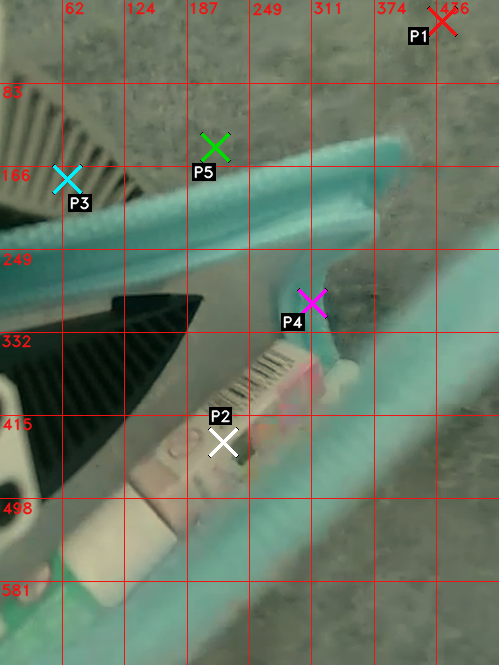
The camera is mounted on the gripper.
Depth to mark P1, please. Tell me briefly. Around 15.7 cm.
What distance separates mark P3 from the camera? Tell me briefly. Roughly 9.1 cm from the viewpoint.
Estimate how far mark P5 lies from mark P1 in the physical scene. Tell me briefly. Close to 7.0 cm.
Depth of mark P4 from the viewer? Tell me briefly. It's roughly 16.6 cm from the lens.
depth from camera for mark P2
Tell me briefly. It's 15.0 cm away.
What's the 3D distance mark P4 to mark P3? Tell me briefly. That's roughly 9.0 cm.
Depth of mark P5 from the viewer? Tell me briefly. About 16.7 cm.
